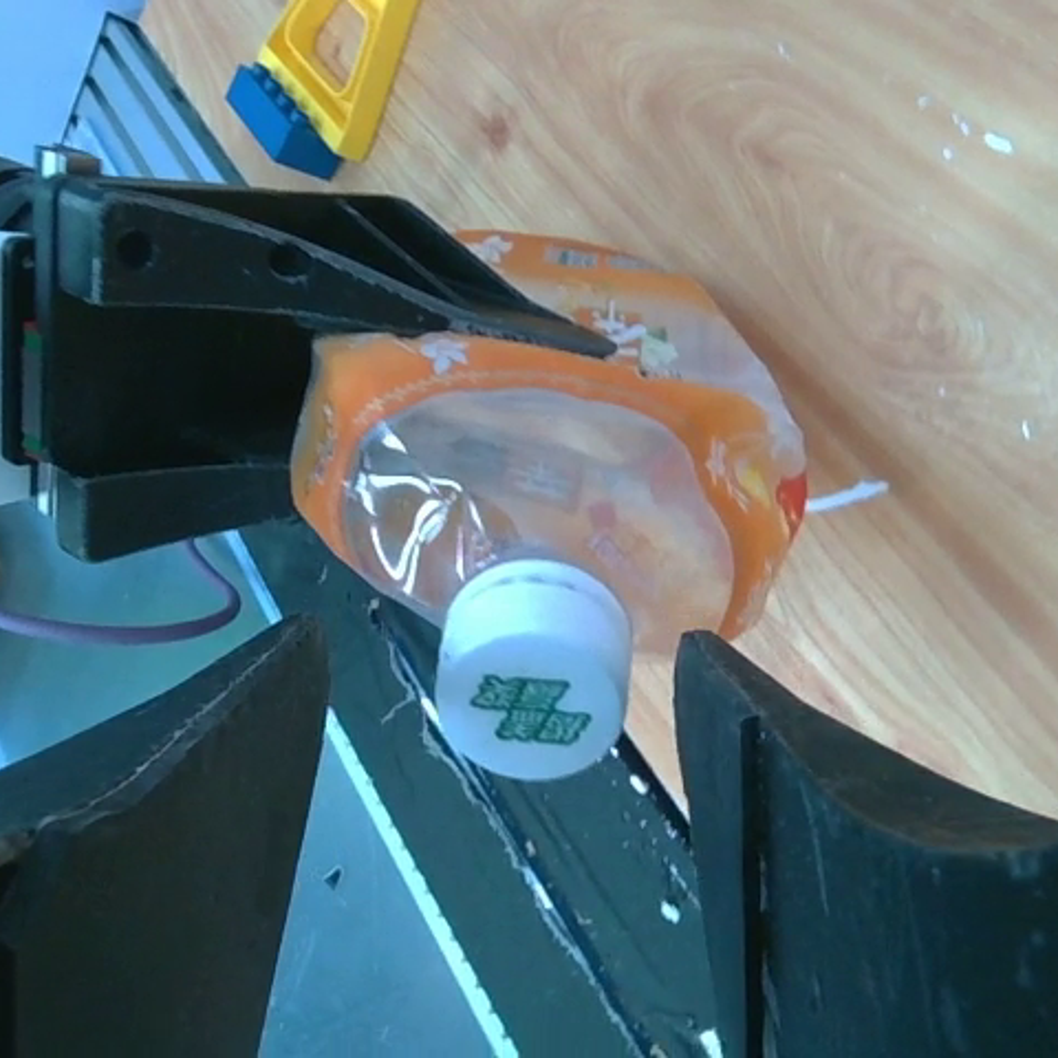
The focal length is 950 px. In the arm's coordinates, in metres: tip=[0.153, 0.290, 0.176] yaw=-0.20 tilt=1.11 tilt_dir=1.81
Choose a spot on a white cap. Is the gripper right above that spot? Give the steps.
White cap: at (534, 629)
Where the gripper would land: (497, 637)
Offset right in the image ≈ 0.009 m
Offset up in the image ≈ 0.001 m
Image right, in the arm's axes = (cos(yaw), sin(yaw)) = (cos(-0.20), sin(-0.20)) = (0.980, -0.199)
Image up, in the arm's axes = (-sin(yaw), cos(yaw)) = (0.199, 0.980)
Move = offset right · image right + offset up · image up = 0.009 · (0.980, -0.199) + 0.001 · (0.199, 0.980) = (0.009, -0.001) m
New position = tip + move = (0.153, 0.290) + (0.009, -0.001) = (0.162, 0.289) m
Length of the move = √(0.009² + (-0.001)²) = 0.009 m
Lined up (within 0.02 m)? 0.009 < 0.02, so yes
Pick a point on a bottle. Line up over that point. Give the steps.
Bottle: at (554, 494)
Where the gripper would land: (497, 637)
Offset right in the image ≈ -0.009 m, after correcting for the viewing angle (in raw pixels, the point is right of the landing spot)
Offset up in the image ≈ 0.025 m
Image right, in the arm's axes = (cos(yaw), sin(yaw)) = (cos(-0.20), sin(-0.20)) = (0.980, -0.199)
Image up, in the arm's axes = (-sin(yaw), cos(yaw)) = (0.199, 0.980)
Move = offset right · image right + offset up · image up = -0.009 · (0.980, -0.199) + 0.025 · (0.199, 0.980) = (-0.004, 0.026) m
New position = tip + move = (0.153, 0.290) + (-0.004, 0.026) = (0.149, 0.316) m
Length of the move = √((-0.004)² + 0.026²) = 0.026 m
Lined up to begin with (within 0.02 m)? 0.026 ≥ 0.02, so no
